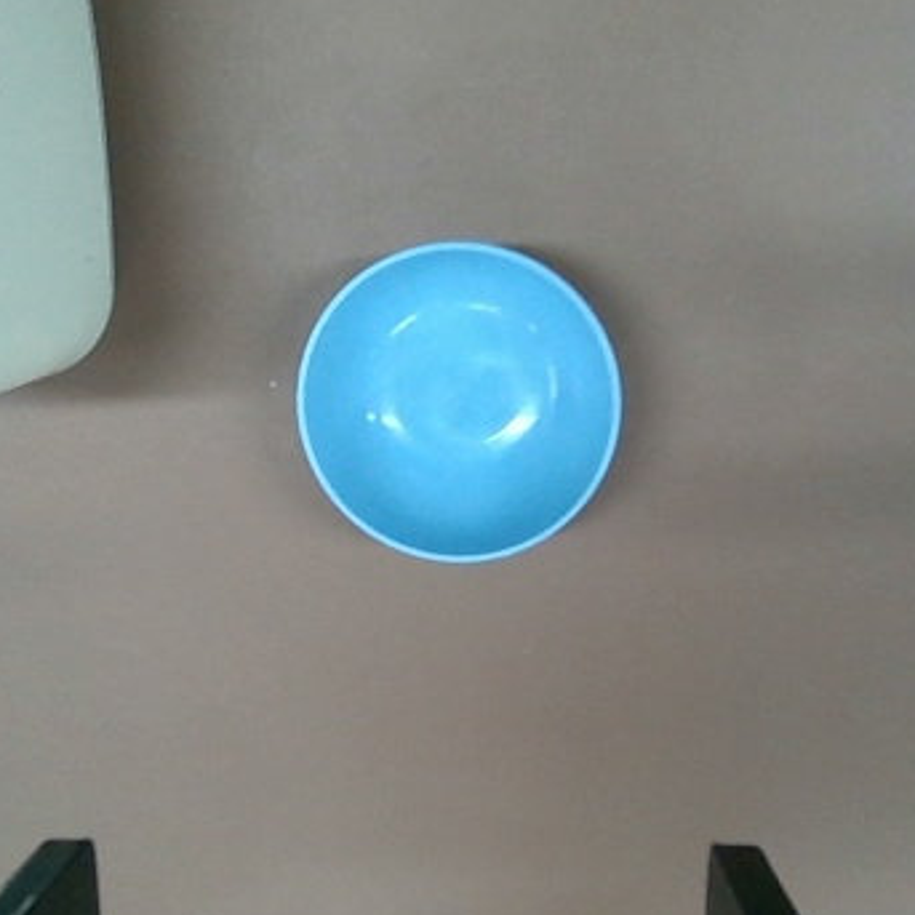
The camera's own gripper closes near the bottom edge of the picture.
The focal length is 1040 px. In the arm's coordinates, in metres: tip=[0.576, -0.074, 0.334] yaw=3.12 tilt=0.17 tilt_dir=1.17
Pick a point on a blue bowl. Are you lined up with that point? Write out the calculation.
Blue bowl: pixel (462, 398)
Where the gripper would land: (487, 484)
Error right in the image ≈ -0.011 m
Error up in the image ≈ 0.038 m
Image right, in the arm's axes = (cos(yaw), sin(yaw)) = (cos(3.12), sin(3.12)) = (-1.000, 0.022)
Image up, in the arm's axes = (-sin(yaw), cos(yaw)) = (-0.022, -1.000)
Move = error right · image right + error up · image up = -0.011 · (-1.000, 0.022) + 0.038 · (-0.022, -1.000) = (0.010, -0.038) m
New position = tip + move = (0.576, -0.074) + (0.010, -0.038) = (0.586, -0.112) m
Length of the move = √(0.010² + (-0.038)²) = 0.039 m
Lined up (within 0.02 m)? 0.039 ≥ 0.02, so no
